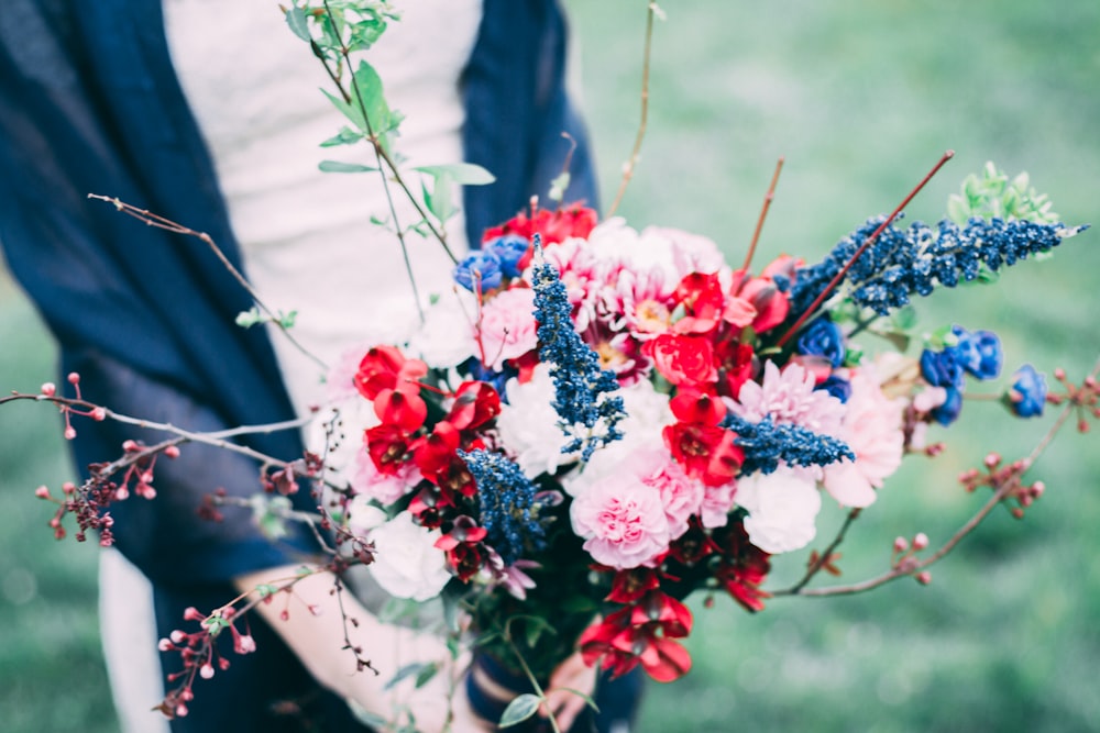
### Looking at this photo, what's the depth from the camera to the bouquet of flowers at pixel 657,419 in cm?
80.7cm.

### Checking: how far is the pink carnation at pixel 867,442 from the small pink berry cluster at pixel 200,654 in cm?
38.0cm.

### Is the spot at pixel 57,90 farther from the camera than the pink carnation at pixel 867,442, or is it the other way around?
The spot at pixel 57,90.

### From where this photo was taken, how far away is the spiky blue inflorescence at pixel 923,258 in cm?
77.8cm.

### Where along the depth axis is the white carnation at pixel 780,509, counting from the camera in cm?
78.9cm.

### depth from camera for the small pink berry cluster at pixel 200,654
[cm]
75.4cm.

